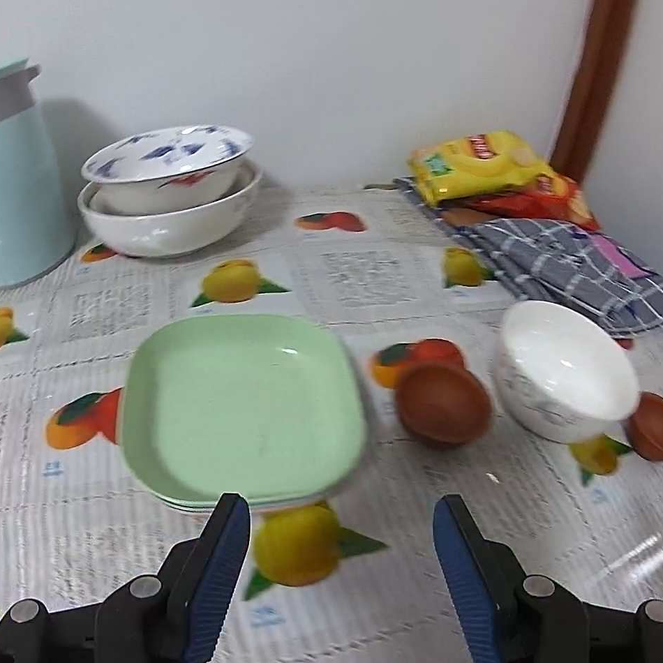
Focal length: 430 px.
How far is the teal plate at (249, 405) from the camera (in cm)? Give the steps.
Actual size: about 14.5 cm
Edge pixels: (118, 416), (361, 403)
Apparent size = sqrt((361 - 118)^2 + (416 - 403)^2) = 243 px
Distance from the camera = focal length * actual size / apparent size = 430 * 14.5 / 243 = 25.7 cm
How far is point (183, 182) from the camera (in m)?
0.329
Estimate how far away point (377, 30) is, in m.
0.412
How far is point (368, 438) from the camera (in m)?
0.289
